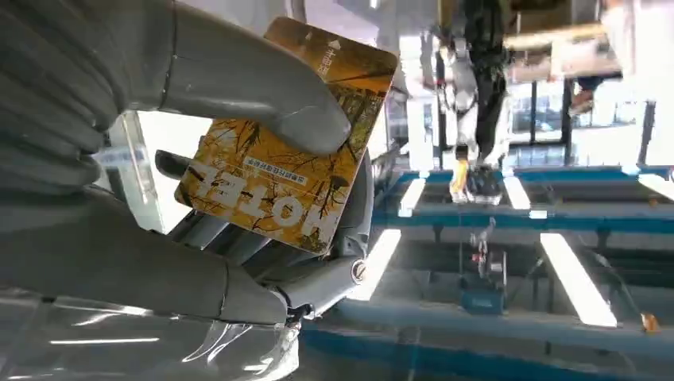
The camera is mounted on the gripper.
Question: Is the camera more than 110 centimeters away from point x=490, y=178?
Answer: Yep.

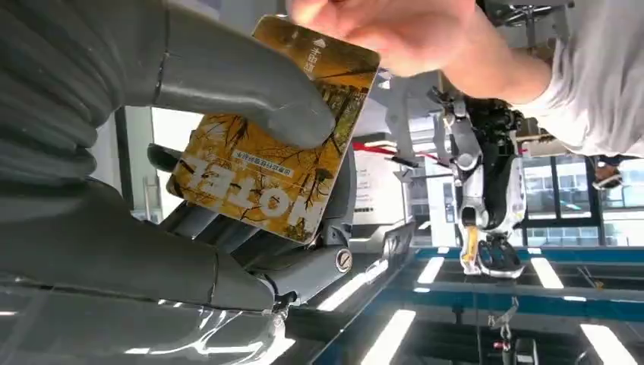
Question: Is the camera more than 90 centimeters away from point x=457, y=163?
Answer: Yep.

